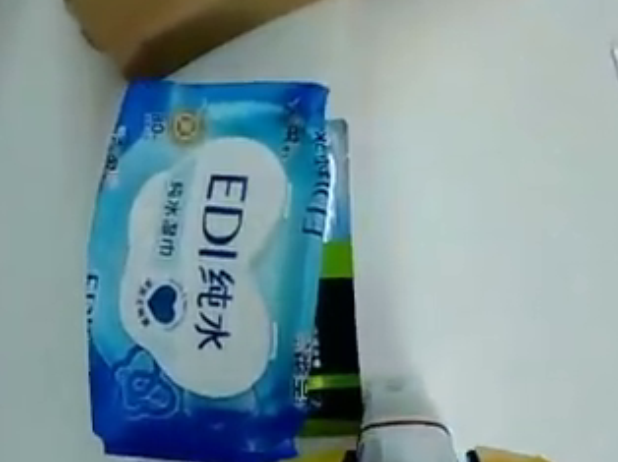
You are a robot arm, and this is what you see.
Input: Range to point (404, 266) (inches)? Just the number.
Output: 7.8
Input: What distance is point (121, 142) from the camera at (inches)? Just the number.
Output: 7.6
Input: Camera-to-point (235, 242) range (inches)? Just the number.
Output: 6.8
Input: Which is nearer to the camera, would you say: point (388, 28) or point (231, 170)?
Output: point (231, 170)
Input: How far is point (109, 459) from where the picture was taken (inches)? Just the number.
Output: 8.0
Input: Estimate the camera's range to point (402, 248). (in inches) Just the number.
Output: 7.9
Input: Taking depth into account, what's the distance between point (235, 242) and point (121, 142) (inches)? Just the number.
Output: 3.4
